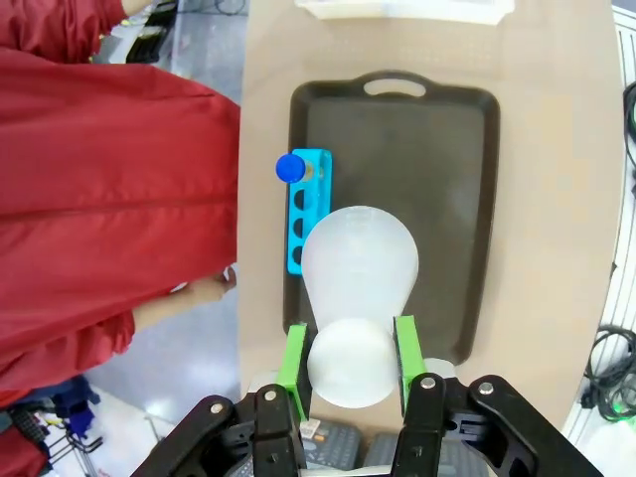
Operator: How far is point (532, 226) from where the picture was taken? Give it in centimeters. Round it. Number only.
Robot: 45
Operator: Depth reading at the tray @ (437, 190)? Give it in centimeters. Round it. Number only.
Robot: 47
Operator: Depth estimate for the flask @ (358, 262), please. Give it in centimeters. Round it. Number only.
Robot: 19
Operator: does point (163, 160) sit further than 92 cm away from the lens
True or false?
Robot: false
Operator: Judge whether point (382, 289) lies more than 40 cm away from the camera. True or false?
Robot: false
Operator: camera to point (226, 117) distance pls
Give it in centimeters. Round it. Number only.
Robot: 57
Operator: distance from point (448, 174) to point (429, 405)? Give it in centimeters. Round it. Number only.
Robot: 42
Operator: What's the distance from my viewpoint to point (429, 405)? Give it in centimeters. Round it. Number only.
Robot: 9
